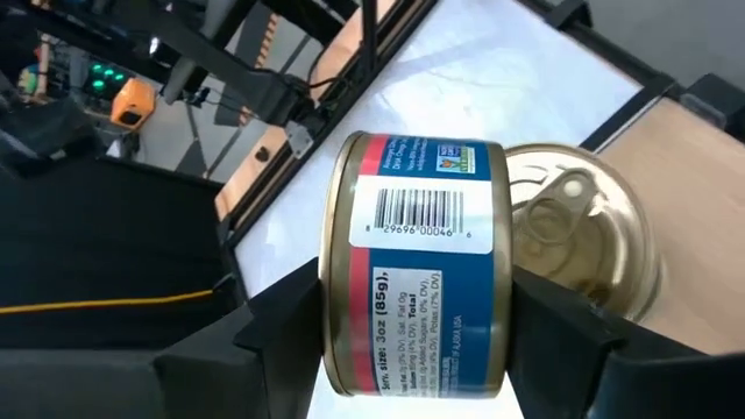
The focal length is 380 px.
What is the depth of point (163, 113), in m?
3.71
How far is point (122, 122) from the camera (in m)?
3.83
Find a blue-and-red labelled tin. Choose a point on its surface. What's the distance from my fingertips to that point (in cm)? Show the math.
Where the fingertips would meet: pixel (410, 279), depth ≈ 11.0 cm
Blue-and-red labelled tin: pixel (419, 256), depth ≈ 8.5 cm
Ahead = object depth − fingertip depth = 8.5 − 11.0 = -2.5 cm
Right of the fingertips ≈ 0.0 cm
Down from the fingertips ≈ -0.9 cm
Straight-line distance = √(ahead² + right² + down²) = √((-2.5)² + 0.0² + (-0.9)²) = 2.7 cm
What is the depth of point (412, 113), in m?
0.61
